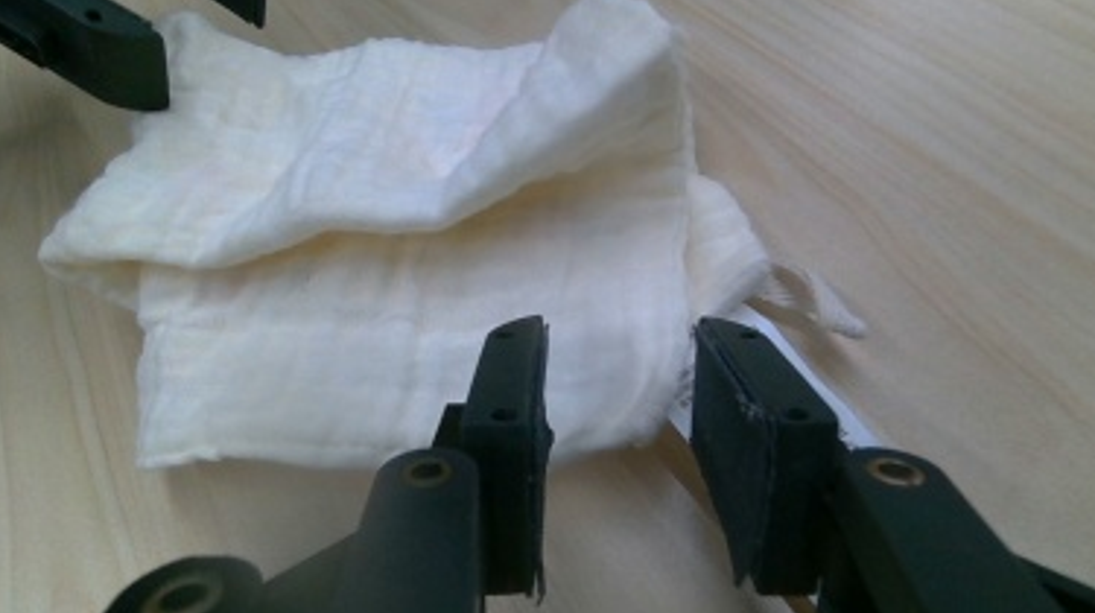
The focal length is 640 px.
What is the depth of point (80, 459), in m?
0.156
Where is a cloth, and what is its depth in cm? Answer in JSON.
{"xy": [383, 194], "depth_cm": 12.6}
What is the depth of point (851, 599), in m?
0.065
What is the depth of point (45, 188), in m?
0.219
